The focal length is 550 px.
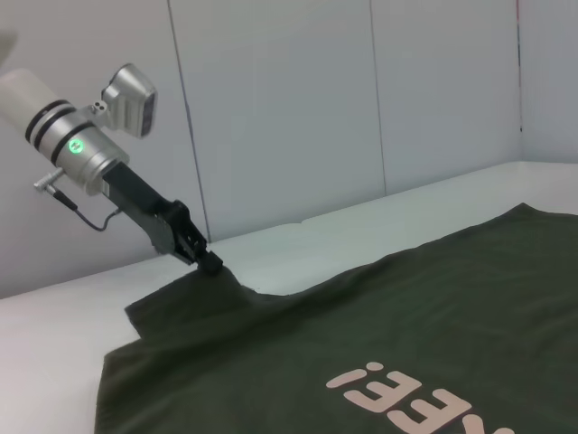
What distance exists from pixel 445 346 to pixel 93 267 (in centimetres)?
59.7

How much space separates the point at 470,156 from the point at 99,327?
0.89 m

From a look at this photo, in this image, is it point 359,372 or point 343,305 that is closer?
point 359,372

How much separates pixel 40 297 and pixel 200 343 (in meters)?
0.36

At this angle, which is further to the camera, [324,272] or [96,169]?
[324,272]

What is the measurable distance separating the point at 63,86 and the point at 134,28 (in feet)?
0.45

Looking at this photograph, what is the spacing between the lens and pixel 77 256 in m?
0.85

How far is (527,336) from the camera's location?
0.46 meters

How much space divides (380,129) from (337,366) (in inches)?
28.27

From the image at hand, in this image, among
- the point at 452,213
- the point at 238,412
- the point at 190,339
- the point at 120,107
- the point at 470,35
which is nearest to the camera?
the point at 238,412

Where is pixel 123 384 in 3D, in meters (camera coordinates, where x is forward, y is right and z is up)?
(0.453, -0.140, -0.136)

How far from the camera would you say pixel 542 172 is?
44.03 inches

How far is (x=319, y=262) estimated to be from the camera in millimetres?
740

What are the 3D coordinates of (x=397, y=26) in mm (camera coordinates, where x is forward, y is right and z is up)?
(1071, 201, 374)

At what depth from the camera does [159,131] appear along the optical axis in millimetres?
879

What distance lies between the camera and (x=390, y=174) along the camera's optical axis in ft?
3.67

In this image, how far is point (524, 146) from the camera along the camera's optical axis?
127.1 centimetres

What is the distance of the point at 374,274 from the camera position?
0.65 m

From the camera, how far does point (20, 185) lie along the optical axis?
2.612 feet

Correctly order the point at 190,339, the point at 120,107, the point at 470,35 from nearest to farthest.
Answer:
the point at 190,339, the point at 120,107, the point at 470,35

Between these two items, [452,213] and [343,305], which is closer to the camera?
[343,305]

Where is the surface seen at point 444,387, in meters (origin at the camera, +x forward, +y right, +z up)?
(0.400, 0.109, -0.122)

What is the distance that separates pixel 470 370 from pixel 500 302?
13.2 centimetres
